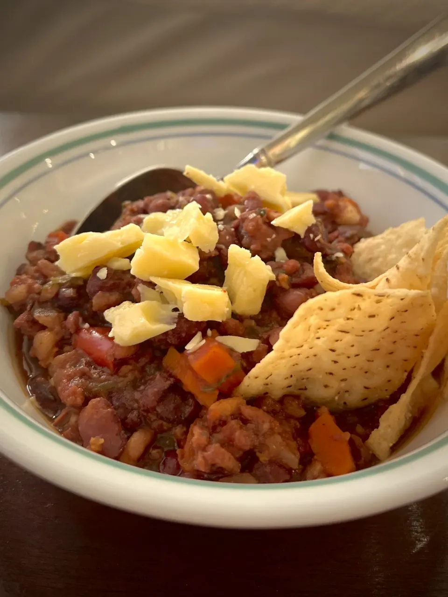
What distance is the diced carrot seen at x=330, y=444 from the camera at? Reply in plain English.
=> Maybe 21.0 cm.
How far away from the viewer does the spoon bowl seen at x=133, y=193 sit? Reply in plain English.
=> It's roughly 29.2 cm from the lens.
Could you check which is nearer to the camera, point x=414, y=61 or point x=389, y=430? Reply in plain English.
=> Point x=389, y=430 sits closer.
